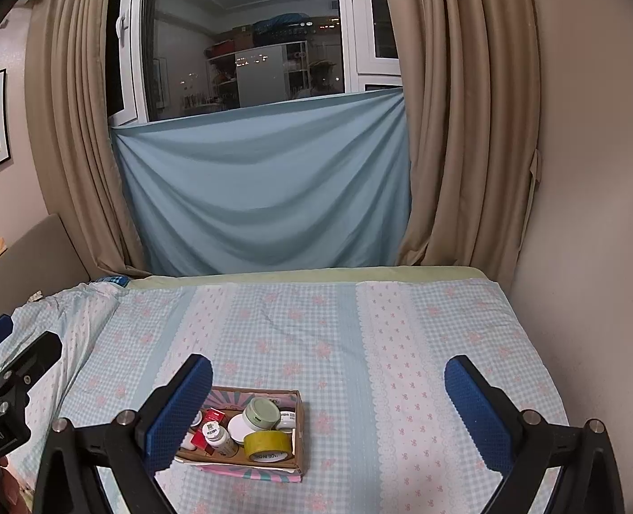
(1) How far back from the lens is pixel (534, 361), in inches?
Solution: About 21.3 inches.
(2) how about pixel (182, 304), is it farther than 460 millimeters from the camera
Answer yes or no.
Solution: Yes.
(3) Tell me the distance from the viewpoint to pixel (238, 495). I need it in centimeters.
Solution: The camera is 36.8 centimeters from pixel (238, 495).
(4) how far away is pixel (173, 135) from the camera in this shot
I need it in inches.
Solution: The depth is 35.8 inches.
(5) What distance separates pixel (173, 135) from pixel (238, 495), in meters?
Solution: approx 1.164 meters
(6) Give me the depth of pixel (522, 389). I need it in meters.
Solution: Close to 0.483 meters.
